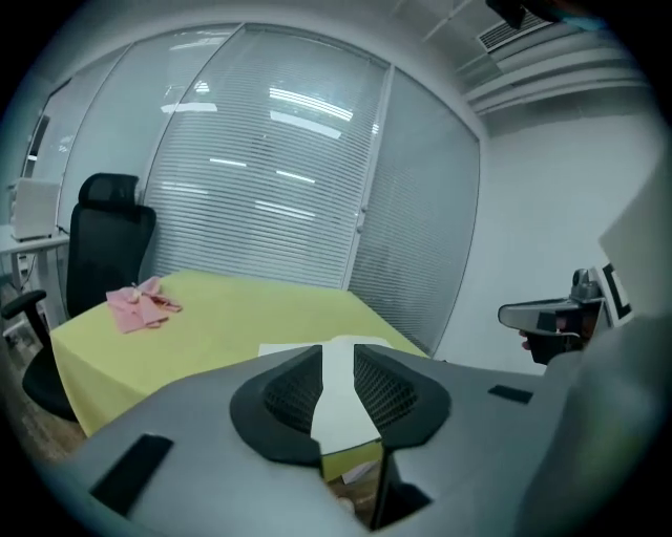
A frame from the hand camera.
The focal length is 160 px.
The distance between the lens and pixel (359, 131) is 67.2 cm.
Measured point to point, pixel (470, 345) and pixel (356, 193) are 157.6 cm apart.
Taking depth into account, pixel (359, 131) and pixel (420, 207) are 56.2 cm apart.
